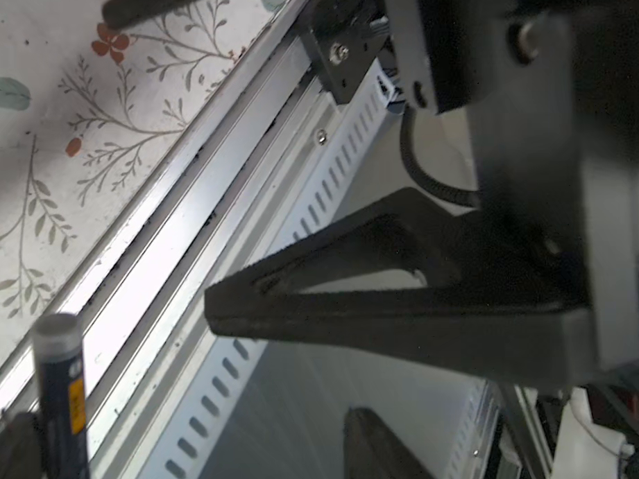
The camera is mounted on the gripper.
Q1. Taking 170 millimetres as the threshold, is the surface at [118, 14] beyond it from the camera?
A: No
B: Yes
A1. A

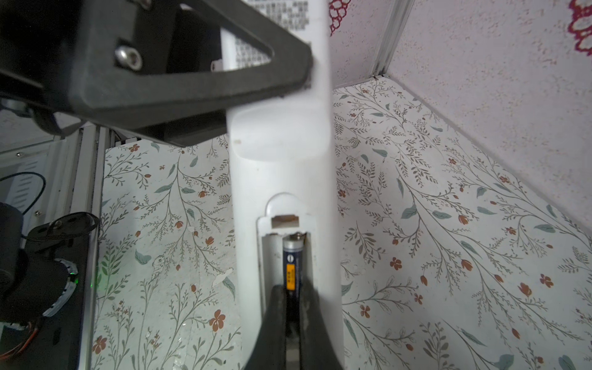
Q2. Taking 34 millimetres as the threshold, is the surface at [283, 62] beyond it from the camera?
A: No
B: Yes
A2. B

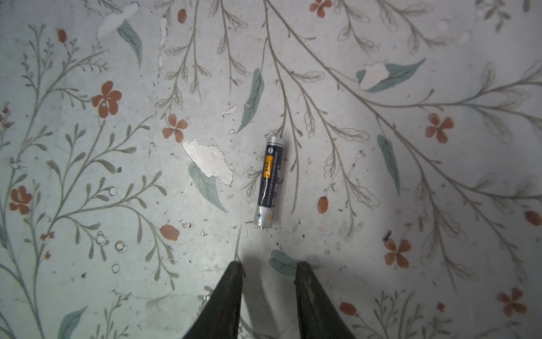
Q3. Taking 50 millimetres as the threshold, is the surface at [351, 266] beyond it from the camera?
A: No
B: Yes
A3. B

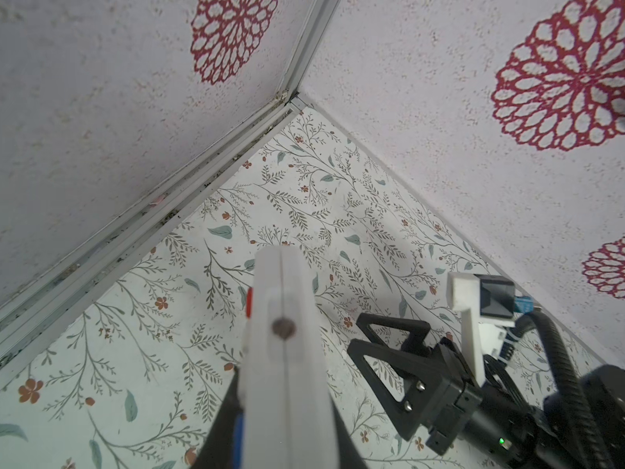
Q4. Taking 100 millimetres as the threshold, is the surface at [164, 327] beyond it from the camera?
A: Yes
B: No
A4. A

